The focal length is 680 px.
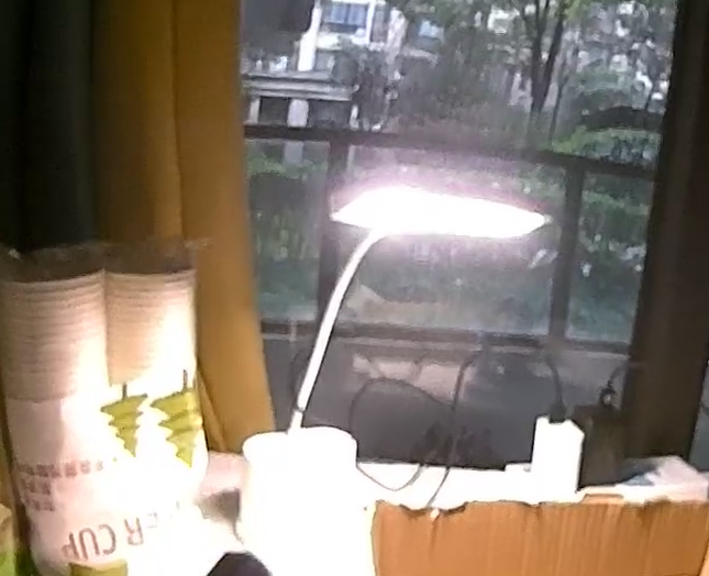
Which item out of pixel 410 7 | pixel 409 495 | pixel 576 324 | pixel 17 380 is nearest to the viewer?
pixel 17 380

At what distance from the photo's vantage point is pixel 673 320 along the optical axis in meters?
0.652

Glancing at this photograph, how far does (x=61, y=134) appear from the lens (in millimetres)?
503

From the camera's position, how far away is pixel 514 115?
2.244 feet

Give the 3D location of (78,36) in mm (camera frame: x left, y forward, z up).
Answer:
(233, 487, 201)

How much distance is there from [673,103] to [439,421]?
430 mm

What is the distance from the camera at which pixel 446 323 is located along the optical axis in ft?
2.384

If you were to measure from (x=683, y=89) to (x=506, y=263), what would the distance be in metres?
0.273

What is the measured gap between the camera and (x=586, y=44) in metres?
0.667

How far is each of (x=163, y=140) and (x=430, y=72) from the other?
0.294 m

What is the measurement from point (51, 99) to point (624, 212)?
0.590m

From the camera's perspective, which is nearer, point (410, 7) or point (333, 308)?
point (333, 308)

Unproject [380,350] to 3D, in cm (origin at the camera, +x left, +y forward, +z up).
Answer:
(-2.8, 72.8, -6.7)

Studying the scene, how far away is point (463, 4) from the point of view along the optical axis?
0.661 m

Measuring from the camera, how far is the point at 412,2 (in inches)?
25.91

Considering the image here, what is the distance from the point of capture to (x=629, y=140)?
2.253ft

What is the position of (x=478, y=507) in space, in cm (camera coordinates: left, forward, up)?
(-8.0, 42.7, -14.6)

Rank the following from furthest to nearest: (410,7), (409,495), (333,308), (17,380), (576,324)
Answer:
(576,324) → (410,7) → (409,495) → (333,308) → (17,380)

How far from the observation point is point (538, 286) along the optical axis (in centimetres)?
72.1

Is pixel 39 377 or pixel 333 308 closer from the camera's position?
pixel 39 377

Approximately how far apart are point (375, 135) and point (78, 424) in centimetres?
42.8

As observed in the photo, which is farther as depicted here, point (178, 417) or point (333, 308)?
point (333, 308)

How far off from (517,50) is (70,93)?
44.3cm
